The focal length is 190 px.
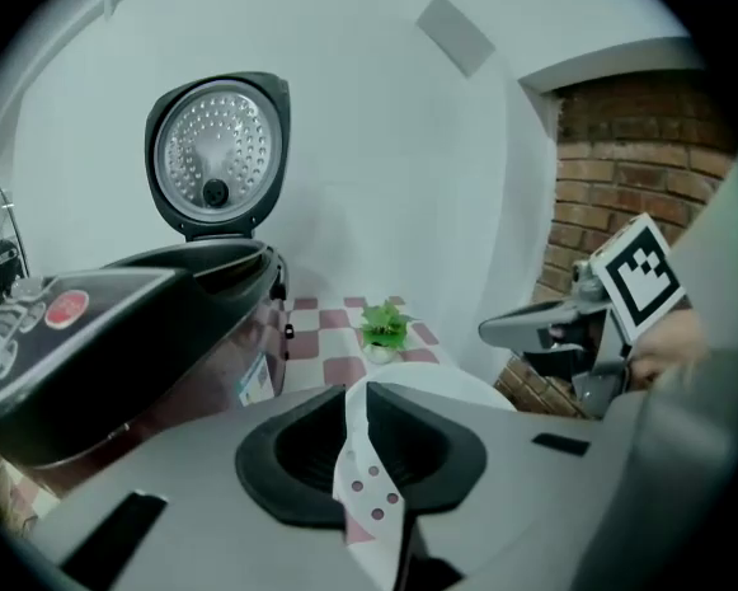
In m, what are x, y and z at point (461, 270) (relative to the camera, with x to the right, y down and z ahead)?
(0.279, -0.076, 0.547)

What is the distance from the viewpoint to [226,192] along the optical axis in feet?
0.808

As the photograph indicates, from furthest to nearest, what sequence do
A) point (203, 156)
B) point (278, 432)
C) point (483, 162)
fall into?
point (483, 162) → point (203, 156) → point (278, 432)

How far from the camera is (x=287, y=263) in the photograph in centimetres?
48.1

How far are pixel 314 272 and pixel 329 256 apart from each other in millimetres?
62

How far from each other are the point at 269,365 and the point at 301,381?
0.142 meters

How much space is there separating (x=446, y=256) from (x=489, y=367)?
43.3cm

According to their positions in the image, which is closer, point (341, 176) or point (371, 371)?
point (371, 371)

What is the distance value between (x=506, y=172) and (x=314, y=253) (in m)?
0.524

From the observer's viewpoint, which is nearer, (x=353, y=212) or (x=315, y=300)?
(x=353, y=212)

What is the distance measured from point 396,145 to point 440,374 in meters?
0.531

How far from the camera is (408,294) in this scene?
606 mm

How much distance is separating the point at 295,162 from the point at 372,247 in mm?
297

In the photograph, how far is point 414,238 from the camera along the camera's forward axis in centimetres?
53.8

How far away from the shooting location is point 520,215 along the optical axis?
0.405m

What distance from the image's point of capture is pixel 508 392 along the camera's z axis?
0.556 metres

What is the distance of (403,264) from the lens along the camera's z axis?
56.3cm

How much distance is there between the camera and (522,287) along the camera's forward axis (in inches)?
19.45

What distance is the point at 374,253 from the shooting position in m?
0.529

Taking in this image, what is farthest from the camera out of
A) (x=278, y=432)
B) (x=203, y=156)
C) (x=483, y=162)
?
(x=483, y=162)

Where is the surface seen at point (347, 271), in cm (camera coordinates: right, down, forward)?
(-6.0, -6.8, 53.1)

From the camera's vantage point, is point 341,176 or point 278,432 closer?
point 278,432

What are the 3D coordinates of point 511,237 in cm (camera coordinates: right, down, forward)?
(36.7, -14.9, 42.4)
